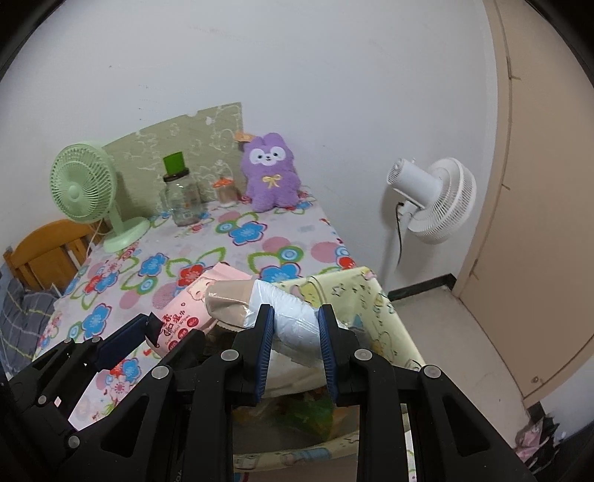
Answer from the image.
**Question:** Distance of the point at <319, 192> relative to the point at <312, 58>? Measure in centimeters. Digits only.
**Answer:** 43.1

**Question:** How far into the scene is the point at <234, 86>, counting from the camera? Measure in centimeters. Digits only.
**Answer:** 48.2

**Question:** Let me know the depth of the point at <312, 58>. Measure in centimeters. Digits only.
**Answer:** 46.4

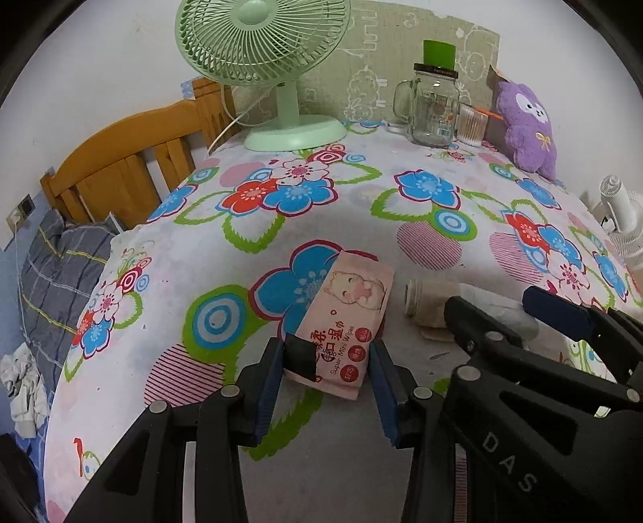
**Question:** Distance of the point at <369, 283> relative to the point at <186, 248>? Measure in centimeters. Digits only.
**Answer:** 15.6

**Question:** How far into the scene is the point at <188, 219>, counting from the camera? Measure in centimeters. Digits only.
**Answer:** 22.1

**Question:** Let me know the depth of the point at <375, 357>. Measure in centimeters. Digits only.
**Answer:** 10.3

